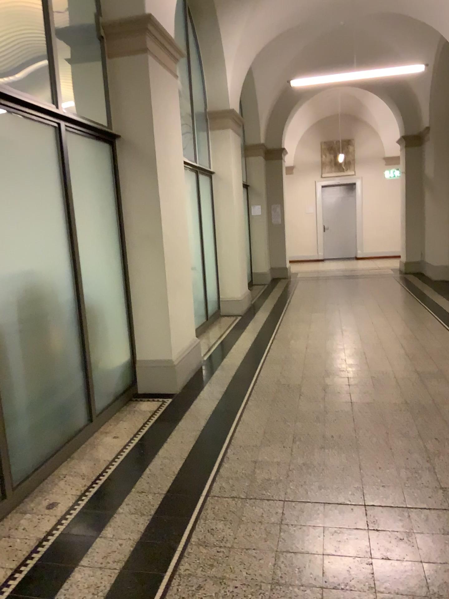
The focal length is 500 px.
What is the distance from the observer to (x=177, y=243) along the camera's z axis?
4504 millimetres

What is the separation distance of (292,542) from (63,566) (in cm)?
100

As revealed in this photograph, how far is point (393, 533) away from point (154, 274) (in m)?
2.68

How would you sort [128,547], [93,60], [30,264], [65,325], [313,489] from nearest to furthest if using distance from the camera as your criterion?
[128,547] < [313,489] < [30,264] < [65,325] < [93,60]

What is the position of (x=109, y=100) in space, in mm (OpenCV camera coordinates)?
(-916, -1549, 4016)

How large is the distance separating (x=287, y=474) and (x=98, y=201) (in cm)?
244

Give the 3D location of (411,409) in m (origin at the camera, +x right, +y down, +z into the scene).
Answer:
(1.34, 0.83, 3.56)

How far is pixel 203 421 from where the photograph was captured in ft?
11.8

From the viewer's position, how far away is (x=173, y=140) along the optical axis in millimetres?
4465

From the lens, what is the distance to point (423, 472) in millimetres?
2709

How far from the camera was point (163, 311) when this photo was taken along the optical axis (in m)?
4.23

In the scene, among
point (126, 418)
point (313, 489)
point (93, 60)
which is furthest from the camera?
point (93, 60)

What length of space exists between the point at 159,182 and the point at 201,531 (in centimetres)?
279

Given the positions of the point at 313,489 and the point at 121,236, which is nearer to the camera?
the point at 313,489

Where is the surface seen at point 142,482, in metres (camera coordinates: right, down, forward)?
(-0.45, 1.05, 2.78)

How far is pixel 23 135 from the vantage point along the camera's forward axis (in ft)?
9.44

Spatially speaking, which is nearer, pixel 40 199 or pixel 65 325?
pixel 40 199

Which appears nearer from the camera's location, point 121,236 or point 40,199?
point 40,199

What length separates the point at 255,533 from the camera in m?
2.28

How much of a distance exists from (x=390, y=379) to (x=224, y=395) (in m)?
1.41

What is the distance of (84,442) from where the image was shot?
335 cm

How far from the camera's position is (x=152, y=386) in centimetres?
426

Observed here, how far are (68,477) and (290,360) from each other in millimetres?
2580
